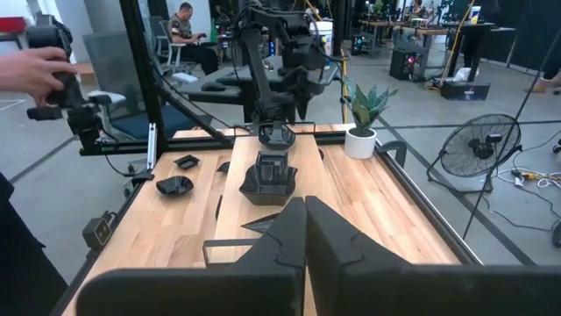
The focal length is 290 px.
Looking at this photo, what's the depth of the point at (230, 176)?
Answer:
21.8 inches
how far is it the point at (310, 76) to the point at (437, 233)
Answer:
18.4 inches
How distant is the point at (539, 239) from the point at (230, 176)?
Answer:
84.2 inches
Let me know whether the point at (437, 233) is farther from the camera than 18 inches.
Answer:
yes
More than 13 inches between the camera and the point at (114, 254)?
Answer:
yes
